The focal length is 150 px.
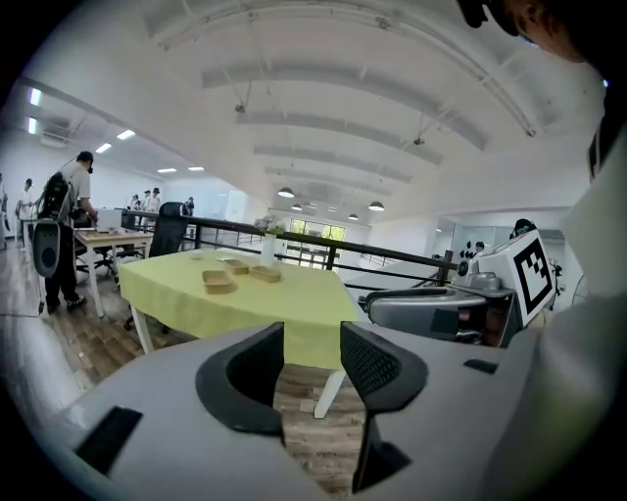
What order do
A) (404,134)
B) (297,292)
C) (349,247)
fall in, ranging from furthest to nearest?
(404,134) → (349,247) → (297,292)

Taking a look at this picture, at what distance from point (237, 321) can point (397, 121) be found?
13.509 feet

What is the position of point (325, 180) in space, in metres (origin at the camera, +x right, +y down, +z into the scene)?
(0.419, -2.526, 5.090)

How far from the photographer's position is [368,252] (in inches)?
53.26

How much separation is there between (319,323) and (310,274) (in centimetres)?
56.9

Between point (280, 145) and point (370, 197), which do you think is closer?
point (280, 145)

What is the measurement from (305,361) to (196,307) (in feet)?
1.460

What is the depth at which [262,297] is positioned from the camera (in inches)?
21.85

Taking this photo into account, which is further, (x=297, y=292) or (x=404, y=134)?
(x=404, y=134)

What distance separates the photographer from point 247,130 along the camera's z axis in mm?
3271

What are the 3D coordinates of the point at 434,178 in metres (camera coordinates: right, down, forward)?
(3.789, -2.247, 3.638)

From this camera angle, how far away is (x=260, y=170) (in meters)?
4.988

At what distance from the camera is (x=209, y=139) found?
2.379 metres

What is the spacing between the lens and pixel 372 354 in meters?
0.068

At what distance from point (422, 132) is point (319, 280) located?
3.817m

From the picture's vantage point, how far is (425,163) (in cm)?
330.7

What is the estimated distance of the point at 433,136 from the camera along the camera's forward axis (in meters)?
2.316
